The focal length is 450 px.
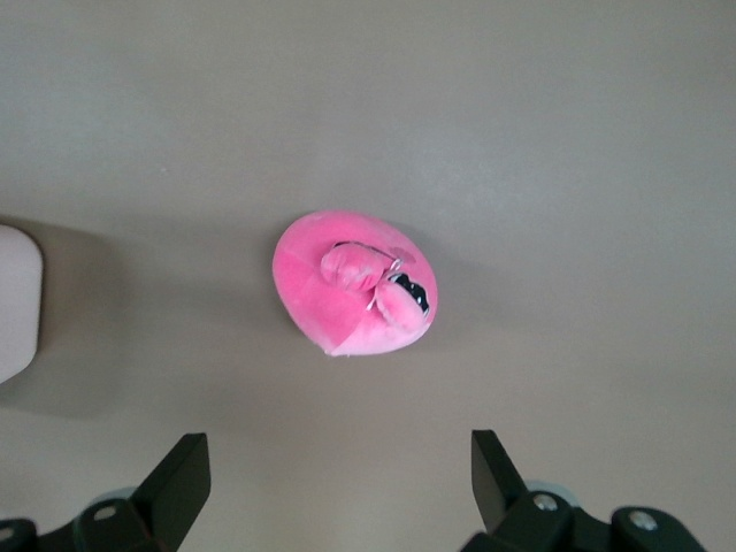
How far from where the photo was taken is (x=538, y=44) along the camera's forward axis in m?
0.513

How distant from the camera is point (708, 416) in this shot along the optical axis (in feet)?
1.932

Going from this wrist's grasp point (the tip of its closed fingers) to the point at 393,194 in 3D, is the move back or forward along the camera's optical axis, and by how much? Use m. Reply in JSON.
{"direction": "forward", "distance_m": 0.381}

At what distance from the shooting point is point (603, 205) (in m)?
0.544

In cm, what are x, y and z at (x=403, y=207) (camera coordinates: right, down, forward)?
(3.9, -8.6, 54.7)

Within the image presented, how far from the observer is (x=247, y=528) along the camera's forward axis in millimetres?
627

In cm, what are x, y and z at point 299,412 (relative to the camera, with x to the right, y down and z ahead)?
(-9.5, 18.0, 59.5)

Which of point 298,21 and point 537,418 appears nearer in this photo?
point 298,21

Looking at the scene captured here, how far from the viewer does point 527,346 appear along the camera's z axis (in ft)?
1.889

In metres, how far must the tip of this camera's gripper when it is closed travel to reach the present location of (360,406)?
0.443

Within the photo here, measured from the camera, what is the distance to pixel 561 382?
1.914 ft

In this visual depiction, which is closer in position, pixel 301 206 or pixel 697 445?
pixel 301 206

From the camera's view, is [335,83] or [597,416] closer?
[335,83]

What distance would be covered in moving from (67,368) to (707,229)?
0.844m

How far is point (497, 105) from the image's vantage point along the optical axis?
0.526m

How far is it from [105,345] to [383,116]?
1.522ft

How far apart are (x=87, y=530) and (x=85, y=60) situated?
0.595m

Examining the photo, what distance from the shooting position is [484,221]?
54.9 cm

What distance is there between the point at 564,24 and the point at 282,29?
326mm

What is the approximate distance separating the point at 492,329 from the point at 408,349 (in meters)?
0.111

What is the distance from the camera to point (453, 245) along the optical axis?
55.4cm

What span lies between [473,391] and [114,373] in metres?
0.477

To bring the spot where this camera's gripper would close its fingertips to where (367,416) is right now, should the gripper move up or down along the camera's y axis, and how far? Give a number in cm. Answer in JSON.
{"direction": "down", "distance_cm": 12.6}

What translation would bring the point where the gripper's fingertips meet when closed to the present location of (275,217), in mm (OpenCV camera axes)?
(-107, -134, 388)

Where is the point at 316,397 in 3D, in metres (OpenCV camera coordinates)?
(-0.072, 0.159, 0.591)
